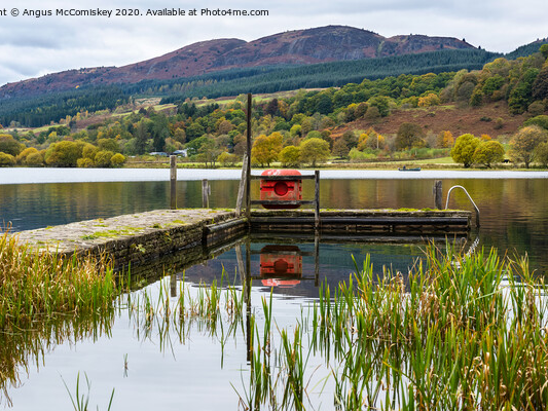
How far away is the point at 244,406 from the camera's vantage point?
16.6ft

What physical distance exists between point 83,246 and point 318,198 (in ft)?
35.5

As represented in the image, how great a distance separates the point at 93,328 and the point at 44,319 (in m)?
0.57

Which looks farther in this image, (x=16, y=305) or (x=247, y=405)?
(x=16, y=305)

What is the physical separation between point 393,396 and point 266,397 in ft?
3.70

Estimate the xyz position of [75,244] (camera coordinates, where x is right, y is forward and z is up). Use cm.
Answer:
(-331, 1025, -64)

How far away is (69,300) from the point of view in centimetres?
754

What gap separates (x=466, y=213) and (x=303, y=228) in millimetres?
5272

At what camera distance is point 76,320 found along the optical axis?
7.47m

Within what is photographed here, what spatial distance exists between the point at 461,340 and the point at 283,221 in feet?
49.2

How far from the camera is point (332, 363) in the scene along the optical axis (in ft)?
20.7

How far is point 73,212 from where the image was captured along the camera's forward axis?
27.3m

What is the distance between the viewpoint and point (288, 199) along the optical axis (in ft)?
67.2

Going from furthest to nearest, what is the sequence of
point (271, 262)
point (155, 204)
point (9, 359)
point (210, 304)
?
point (155, 204) → point (271, 262) → point (210, 304) → point (9, 359)

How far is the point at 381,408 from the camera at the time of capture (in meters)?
4.47

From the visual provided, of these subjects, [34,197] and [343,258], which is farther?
[34,197]

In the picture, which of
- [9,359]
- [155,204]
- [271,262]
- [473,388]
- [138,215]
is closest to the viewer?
[473,388]

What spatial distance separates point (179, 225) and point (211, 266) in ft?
7.33

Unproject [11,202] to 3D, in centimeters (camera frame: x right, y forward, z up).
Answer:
(-1386, 3243, 14)

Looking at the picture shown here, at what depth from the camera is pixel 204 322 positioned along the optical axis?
7.84 meters

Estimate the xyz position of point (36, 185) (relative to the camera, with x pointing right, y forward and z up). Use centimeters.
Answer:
(-2028, 5240, 171)

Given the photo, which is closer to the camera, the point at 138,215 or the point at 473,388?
the point at 473,388

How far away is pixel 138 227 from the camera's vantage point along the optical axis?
13.9 meters
